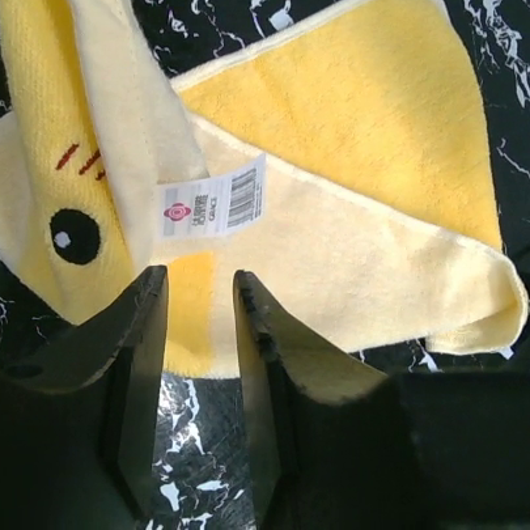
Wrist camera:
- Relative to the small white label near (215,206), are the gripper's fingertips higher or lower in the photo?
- Lower.
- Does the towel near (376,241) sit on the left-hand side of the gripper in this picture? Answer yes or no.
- No.
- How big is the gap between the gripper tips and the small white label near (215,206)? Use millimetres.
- 48 millimetres.
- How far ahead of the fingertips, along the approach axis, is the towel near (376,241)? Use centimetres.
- 9.6 centimetres.
